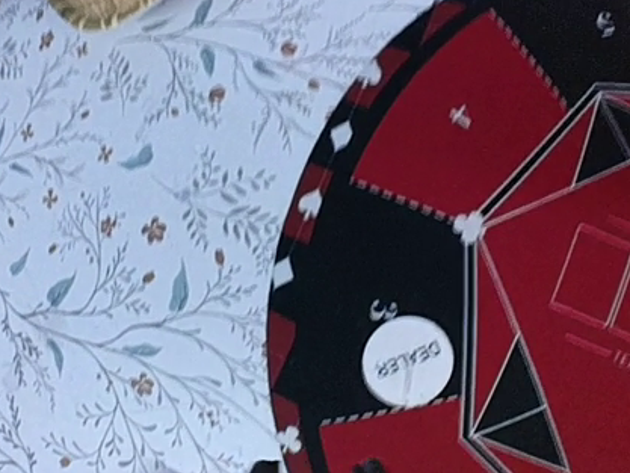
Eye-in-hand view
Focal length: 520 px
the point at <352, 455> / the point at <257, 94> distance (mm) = 217
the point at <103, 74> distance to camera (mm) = 334
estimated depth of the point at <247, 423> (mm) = 279
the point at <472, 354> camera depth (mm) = 256
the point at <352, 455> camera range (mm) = 263
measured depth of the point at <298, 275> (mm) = 282
